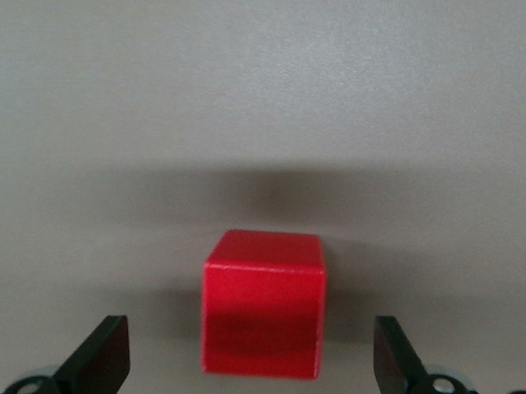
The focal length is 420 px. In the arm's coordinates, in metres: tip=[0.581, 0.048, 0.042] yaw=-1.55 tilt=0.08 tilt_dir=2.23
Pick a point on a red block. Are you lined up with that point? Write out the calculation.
Red block: at (265, 277)
Where the gripper would land: (253, 321)
Offset right in the picture ≈ 0.004 m
Offset up in the picture ≈ 0.018 m
Picture right, in the arm's axes = (cos(yaw), sin(yaw)) = (cos(-1.55), sin(-1.55)) = (0.021, -1.000)
Picture up, in the arm's axes = (-sin(yaw), cos(yaw)) = (1.000, 0.021)
Move = offset right × picture right + offset up × picture up = 0.004 × (0.021, -1.000) + 0.018 × (1.000, 0.021) = (0.018, -0.004) m
New position = tip + move = (0.581, 0.048) + (0.018, -0.004) = (0.599, 0.044) m
Distance to move = √(0.018² + (-0.004)²) = 0.018 m
Lined up (within 0.02 m)? 0.018 < 0.02, so yes
